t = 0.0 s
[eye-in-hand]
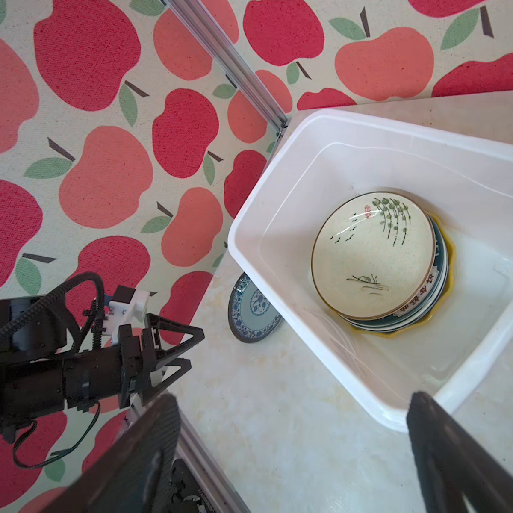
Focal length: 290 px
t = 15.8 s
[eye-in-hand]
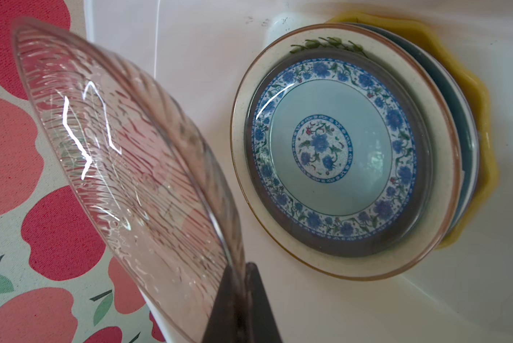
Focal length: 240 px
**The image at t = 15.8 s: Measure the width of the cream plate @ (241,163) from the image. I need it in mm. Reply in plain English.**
Best guess: 174 millimetres.

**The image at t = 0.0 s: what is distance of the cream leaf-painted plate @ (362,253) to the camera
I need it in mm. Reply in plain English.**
The camera is 431 millimetres from the cream leaf-painted plate @ (362,253).

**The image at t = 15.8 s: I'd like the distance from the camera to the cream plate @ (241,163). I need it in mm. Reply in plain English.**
Roughly 252 millimetres.

